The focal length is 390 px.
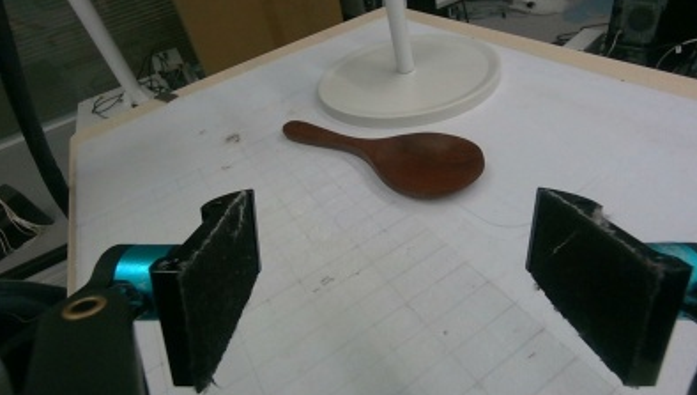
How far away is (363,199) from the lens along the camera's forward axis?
0.310 meters

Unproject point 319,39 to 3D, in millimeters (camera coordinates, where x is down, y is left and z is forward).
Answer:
(-258, 48, 630)

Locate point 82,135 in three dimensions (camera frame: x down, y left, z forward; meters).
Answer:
(-0.086, 0.369, 0.534)

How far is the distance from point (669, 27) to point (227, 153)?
1545mm

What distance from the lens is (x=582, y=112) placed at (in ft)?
1.106

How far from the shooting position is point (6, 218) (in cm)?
144.6

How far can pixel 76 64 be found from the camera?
2.401 meters

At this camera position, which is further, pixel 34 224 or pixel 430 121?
pixel 34 224

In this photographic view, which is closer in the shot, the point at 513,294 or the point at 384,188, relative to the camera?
the point at 513,294

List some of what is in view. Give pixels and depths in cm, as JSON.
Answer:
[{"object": "spoon", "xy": [421, 163], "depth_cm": 31.1}]

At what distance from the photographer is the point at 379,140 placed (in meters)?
0.343

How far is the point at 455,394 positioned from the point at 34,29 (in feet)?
9.738

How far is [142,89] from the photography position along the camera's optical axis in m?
2.141

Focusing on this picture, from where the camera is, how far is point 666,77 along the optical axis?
37.9 centimetres

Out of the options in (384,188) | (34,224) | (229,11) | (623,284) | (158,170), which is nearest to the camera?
(623,284)

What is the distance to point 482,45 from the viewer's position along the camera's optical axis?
1.494ft

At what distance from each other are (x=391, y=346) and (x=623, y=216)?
17.3cm

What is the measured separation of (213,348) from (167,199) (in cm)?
32.5
